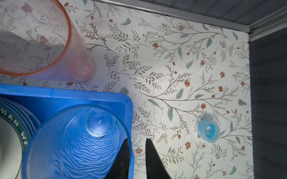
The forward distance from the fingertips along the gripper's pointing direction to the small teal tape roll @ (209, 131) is 12 cm.
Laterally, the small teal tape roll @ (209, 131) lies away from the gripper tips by 19 cm right.
